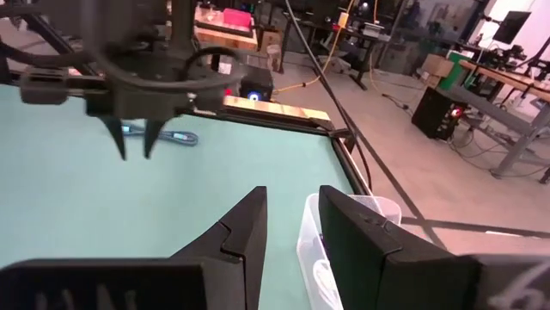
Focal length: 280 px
Question: Depth estimate for the surface at (433, 201), please.
A) 2.08 m B) 1.06 m
Answer: A

Question: Report the point-to-point distance between the surface at (433, 201) and the surface at (526, 238).
A) 0.62 m B) 1.19 m
Answer: A

Question: So how far away from us is the surface at (378, 31) in this picture?
A) 3.90 m B) 5.93 m C) 2.56 m D) 9.03 m
Answer: A

Question: Estimate how far from the lens the surface at (319, 270) is.
A) 2.85 m B) 0.68 m C) 0.33 m D) 1.39 m
Answer: C

